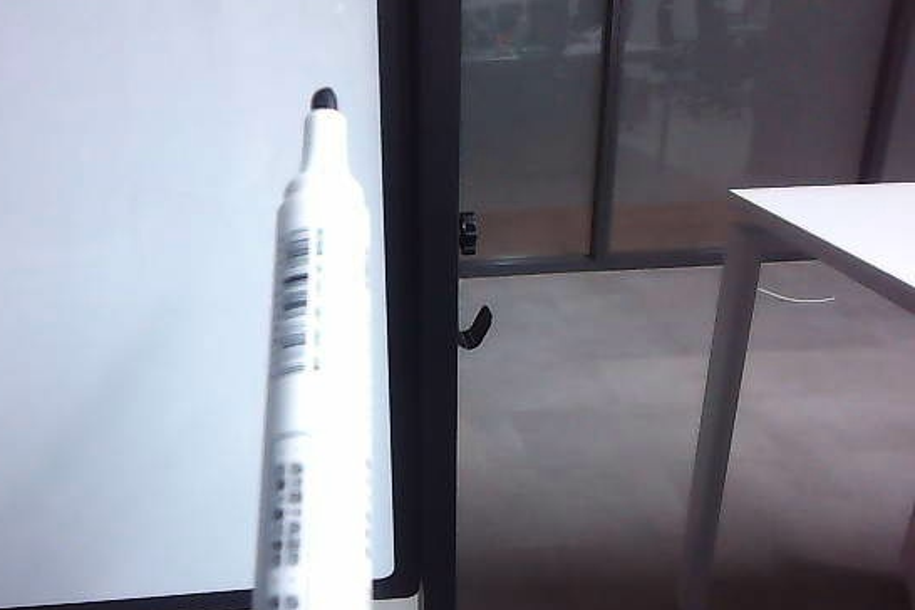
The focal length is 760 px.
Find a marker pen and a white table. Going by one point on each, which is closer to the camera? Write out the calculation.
Marker pen: pixel (304, 473), depth: about 9.8 cm
White table: pixel (832, 223), depth: about 92.1 cm
Compare the depths: 9.8 < 92.1
Closer to the camera: marker pen
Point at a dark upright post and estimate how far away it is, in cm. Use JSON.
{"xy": [421, 304], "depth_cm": 39.8}
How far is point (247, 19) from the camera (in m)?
0.347
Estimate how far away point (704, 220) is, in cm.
312.3
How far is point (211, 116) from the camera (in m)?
0.363
